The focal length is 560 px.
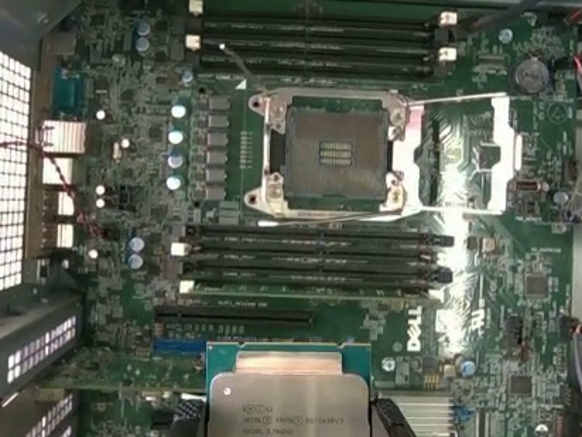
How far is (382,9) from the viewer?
32.3 centimetres

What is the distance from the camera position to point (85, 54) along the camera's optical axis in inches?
12.44

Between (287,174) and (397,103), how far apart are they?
76 mm

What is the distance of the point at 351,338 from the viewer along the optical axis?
1.085ft

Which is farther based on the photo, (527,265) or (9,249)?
(527,265)

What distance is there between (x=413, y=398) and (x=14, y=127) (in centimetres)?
26.0

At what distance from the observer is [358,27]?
32.1cm

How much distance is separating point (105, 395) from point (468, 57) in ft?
0.952

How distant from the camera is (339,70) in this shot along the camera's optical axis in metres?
0.321

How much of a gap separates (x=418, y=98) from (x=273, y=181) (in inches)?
3.87

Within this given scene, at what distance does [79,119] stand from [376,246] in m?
0.187

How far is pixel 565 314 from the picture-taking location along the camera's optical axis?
33.8 cm

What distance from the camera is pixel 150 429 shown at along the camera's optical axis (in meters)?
0.326

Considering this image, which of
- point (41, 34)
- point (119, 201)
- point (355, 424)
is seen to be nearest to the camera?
point (355, 424)

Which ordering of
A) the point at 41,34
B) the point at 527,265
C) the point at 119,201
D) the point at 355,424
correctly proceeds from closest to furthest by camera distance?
the point at 355,424
the point at 41,34
the point at 119,201
the point at 527,265

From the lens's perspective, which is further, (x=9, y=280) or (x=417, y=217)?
(x=417, y=217)

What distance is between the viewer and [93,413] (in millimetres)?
325

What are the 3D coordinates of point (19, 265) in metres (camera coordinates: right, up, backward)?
(-0.139, -0.024, -0.280)

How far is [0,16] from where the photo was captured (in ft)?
0.745

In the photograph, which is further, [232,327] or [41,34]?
[232,327]

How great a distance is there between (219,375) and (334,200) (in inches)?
7.59

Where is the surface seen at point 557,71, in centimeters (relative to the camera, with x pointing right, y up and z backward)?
(15.9, 8.8, -33.3)

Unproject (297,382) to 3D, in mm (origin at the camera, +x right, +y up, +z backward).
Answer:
(1, -42, -148)
